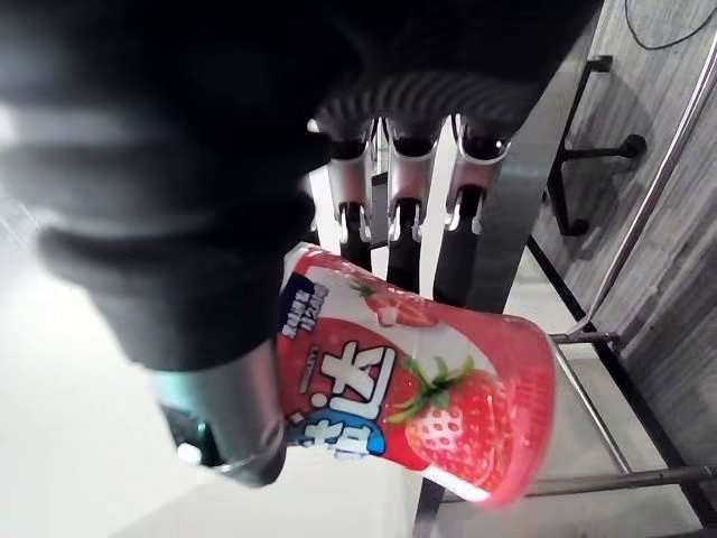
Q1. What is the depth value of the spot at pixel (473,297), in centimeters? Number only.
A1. 23.5

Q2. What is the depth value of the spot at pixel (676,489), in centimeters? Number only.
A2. 81.5

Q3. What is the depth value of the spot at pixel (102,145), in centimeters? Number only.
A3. 4.3

